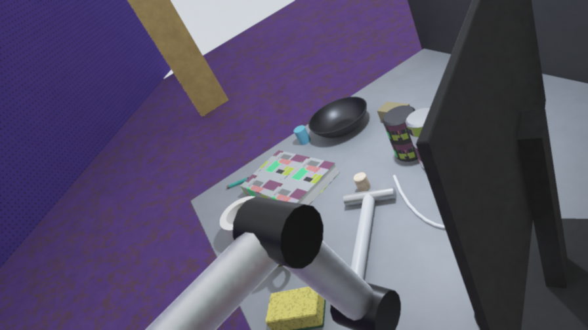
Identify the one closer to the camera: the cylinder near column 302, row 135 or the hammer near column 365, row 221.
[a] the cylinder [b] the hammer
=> b
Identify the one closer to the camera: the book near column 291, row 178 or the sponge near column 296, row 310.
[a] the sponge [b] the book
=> a
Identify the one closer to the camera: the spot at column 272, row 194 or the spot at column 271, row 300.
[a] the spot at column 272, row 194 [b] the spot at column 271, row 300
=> b
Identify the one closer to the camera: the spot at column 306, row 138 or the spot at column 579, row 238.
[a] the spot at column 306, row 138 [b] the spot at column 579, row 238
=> b
